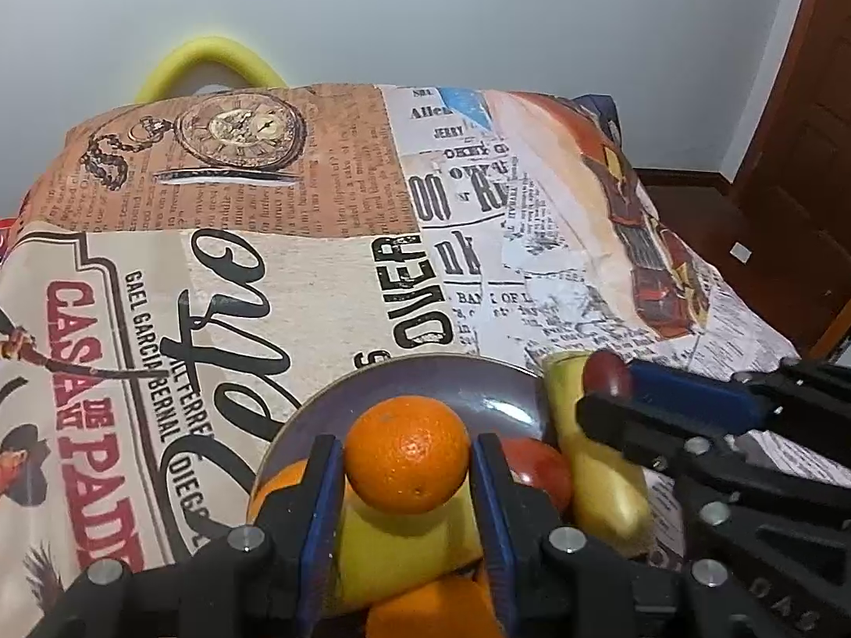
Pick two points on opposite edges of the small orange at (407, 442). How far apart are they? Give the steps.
Real size: about 3.1 cm
Endpoints: (407, 395), (407, 515)
Size in pixels = 515 - 395 = 120 px
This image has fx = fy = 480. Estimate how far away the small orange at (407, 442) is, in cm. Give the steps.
Depth = focal length * real size / size in pixels = 480 * 3.1 / 120 = 12.4 cm
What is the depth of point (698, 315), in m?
0.350
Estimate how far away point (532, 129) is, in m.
0.463
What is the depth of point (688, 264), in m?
0.409
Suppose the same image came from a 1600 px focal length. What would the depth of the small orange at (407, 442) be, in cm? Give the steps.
Depth = focal length * real size / size in pixels = 1600 * 3.1 / 120 = 41.3 cm
